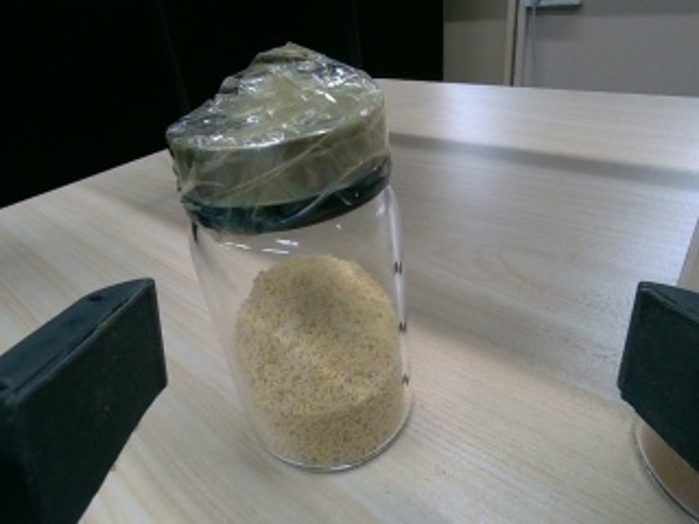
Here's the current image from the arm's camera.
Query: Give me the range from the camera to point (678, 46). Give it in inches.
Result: Approx. 53.0 in.
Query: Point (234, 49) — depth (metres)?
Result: Approx. 1.035 m.
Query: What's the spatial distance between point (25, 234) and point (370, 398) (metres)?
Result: Approx. 0.315 m.
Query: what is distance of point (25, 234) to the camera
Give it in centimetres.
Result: Approx. 33.7 cm.
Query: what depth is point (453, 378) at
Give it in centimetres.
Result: Approx. 18.2 cm.
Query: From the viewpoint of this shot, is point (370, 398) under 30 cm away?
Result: Yes.
